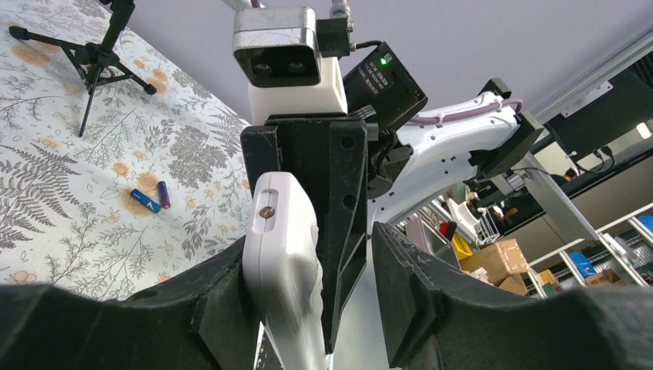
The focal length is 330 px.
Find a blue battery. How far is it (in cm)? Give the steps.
Position in the image: (143, 200)
Edges: (131, 191), (159, 210)
Size in pixels = √((159 − 131)² + (210 − 191)²) = 34 px
True size ≈ 4.3 cm
Distance from the camera = focal length × true size / size in pixels = 330 × 4.3 / 34 = 41.7 cm
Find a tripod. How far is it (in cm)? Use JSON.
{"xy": [96, 55], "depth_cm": 45.5}
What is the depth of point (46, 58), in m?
0.480
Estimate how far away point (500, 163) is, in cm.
45.9
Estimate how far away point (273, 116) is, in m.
0.206
